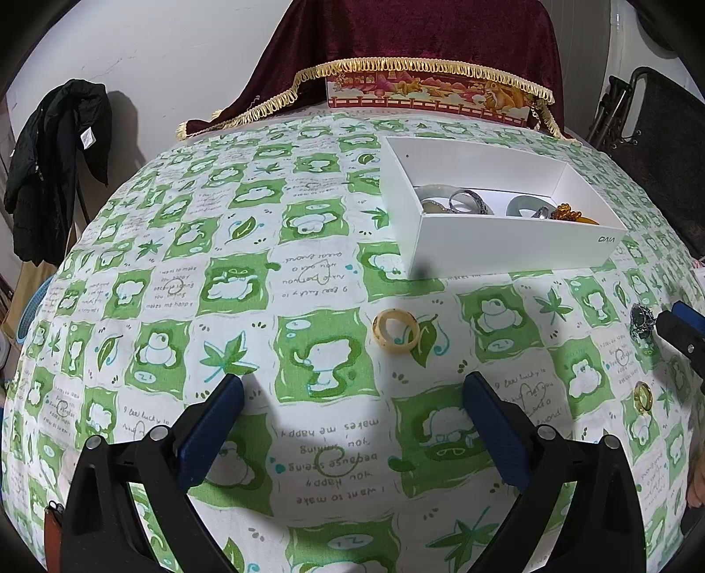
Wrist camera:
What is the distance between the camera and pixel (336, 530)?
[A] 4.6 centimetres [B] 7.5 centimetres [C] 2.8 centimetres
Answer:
B
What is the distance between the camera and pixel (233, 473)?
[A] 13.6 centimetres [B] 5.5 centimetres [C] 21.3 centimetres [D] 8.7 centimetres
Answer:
D
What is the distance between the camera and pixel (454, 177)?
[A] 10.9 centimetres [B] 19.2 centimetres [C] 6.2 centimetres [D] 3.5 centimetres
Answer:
B
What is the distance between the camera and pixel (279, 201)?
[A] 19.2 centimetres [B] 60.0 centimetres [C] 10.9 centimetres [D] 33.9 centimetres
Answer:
A
